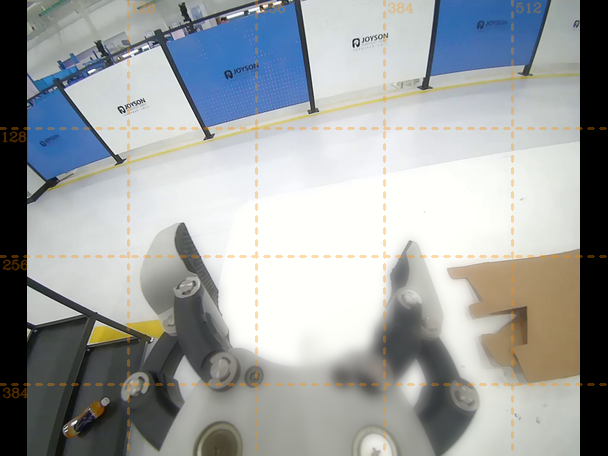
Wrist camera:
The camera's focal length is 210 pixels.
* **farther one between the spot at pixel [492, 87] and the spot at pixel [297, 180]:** the spot at pixel [492, 87]
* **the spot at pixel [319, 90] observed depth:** 2.4 m
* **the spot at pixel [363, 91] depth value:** 2.5 m
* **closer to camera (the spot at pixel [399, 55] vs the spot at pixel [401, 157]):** the spot at pixel [401, 157]
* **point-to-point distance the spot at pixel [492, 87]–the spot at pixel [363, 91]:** 1.5 m
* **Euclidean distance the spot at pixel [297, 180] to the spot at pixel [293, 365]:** 1.6 m
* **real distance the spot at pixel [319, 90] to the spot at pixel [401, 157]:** 1.4 m
